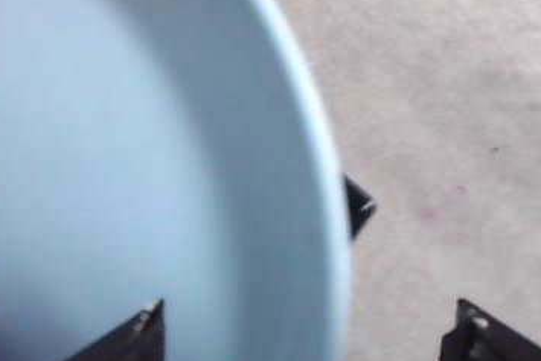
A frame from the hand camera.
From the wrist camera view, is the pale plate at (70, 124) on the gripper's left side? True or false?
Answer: true
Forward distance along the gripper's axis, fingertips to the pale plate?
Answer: 7.6 cm
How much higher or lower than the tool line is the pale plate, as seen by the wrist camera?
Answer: up 1.9 cm
